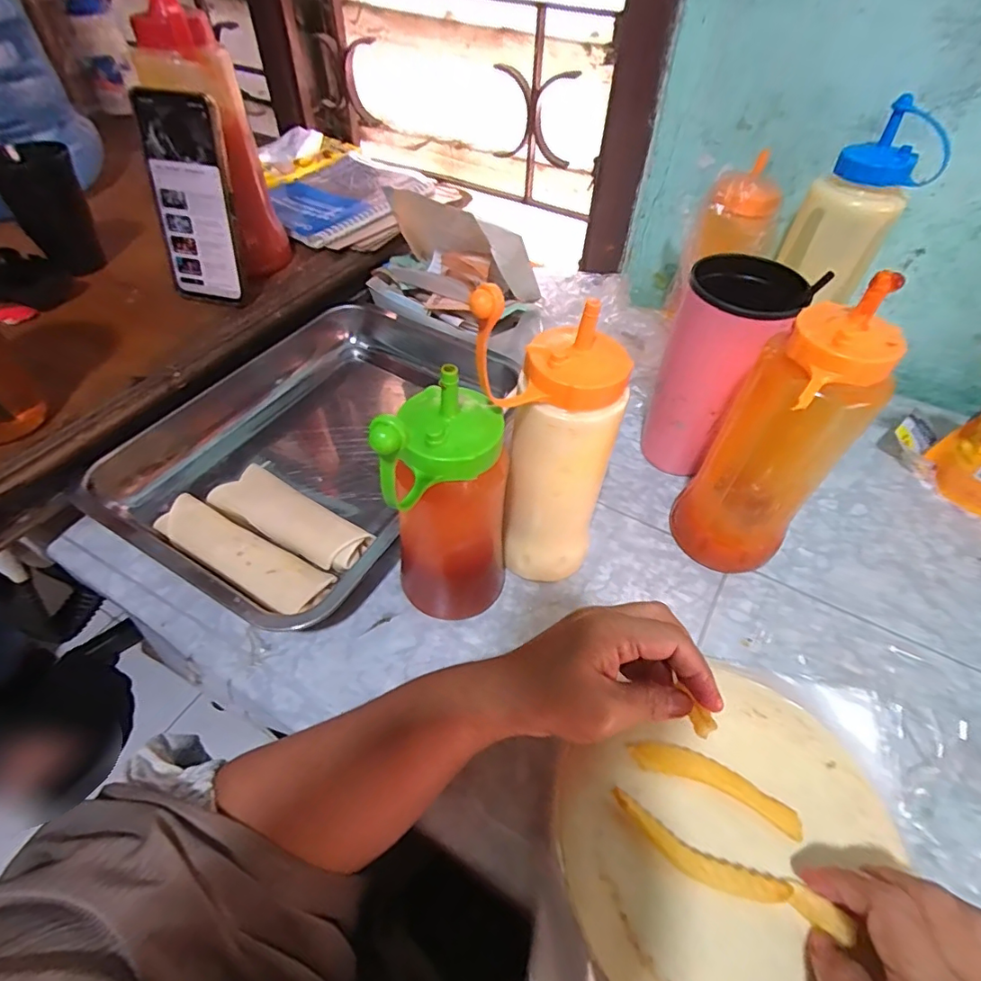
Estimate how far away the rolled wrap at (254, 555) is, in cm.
40.3
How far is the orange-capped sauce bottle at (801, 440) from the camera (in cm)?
36.7
